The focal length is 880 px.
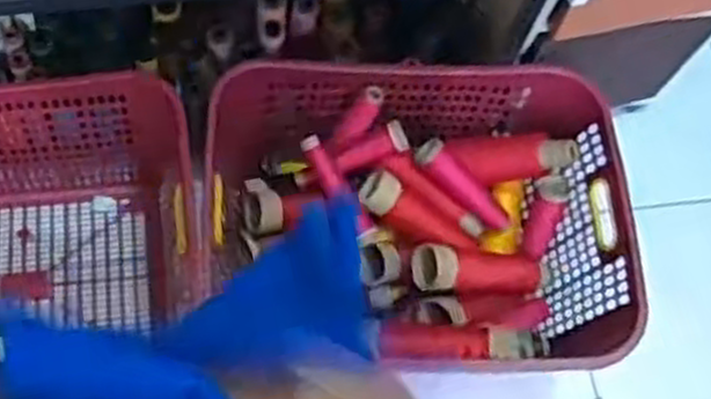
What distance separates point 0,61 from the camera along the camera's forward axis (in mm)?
1222

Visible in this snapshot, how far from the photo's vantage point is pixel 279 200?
1252 mm

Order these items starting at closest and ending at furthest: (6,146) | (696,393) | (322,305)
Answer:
(322,305) → (6,146) → (696,393)

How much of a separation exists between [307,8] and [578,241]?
0.51 metres

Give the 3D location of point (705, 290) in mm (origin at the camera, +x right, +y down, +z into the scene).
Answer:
(567, 144, 1563)

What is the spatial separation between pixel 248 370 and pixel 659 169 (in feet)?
4.83

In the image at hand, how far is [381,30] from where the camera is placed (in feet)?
4.41

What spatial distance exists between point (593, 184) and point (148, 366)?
1128 millimetres

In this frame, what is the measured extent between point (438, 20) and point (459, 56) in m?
0.08

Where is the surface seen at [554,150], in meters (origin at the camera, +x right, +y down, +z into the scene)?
(0.276, -0.072, 1.297)

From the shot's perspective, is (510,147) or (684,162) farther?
(684,162)

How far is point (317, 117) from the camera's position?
1301 millimetres

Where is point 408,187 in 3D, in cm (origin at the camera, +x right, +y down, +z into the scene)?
(7.5, -1.9, 133.9)

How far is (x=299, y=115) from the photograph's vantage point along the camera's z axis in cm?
129.6

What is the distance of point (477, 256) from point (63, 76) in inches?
26.11

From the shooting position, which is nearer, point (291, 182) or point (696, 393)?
point (291, 182)

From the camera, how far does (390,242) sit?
1.28 meters

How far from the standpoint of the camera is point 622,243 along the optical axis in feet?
3.95

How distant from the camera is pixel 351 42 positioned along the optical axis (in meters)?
1.34

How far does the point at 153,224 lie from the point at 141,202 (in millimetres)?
40

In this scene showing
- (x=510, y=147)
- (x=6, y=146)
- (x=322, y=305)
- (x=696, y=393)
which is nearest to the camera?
(x=322, y=305)

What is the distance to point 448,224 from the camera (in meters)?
1.34

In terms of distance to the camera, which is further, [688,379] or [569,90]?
[688,379]
